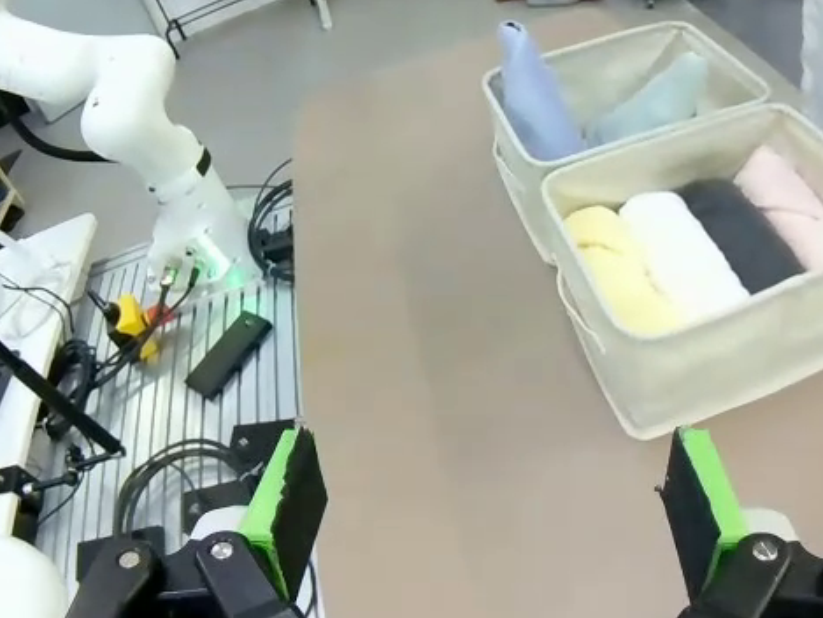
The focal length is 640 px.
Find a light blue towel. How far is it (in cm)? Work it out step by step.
Position in the image: (534, 104)
Edge pixels: (503, 105), (556, 80)
Size in the image = sqrt((556 - 503)**2 + (105 - 80)**2) = 59 px
True size ~ 6.7 cm
Depth = focal length * true size / size in the image = 640 * 6.7 / 59 = 72.7 cm
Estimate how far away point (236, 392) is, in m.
0.856
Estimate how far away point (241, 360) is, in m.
0.890
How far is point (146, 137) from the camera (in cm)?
80.4
